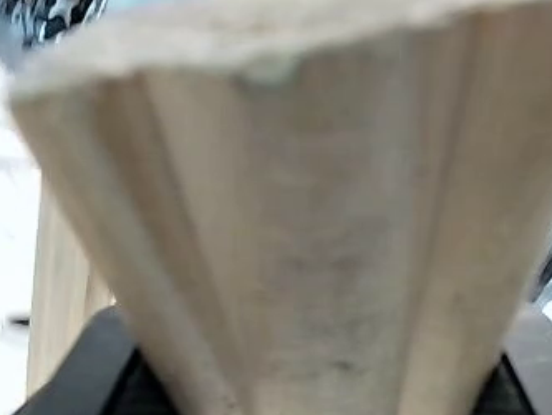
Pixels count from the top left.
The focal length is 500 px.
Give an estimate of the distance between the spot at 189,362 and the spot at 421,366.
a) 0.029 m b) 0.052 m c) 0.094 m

a)

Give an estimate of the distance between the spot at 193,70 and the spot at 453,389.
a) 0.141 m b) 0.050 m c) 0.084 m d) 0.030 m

b)

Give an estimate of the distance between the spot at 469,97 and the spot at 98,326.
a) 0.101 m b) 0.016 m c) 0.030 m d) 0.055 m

d)

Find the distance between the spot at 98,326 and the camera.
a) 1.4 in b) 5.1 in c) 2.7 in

c)

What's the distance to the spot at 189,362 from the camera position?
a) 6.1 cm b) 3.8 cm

a)

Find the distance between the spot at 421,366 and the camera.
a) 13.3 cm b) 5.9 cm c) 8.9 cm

b)

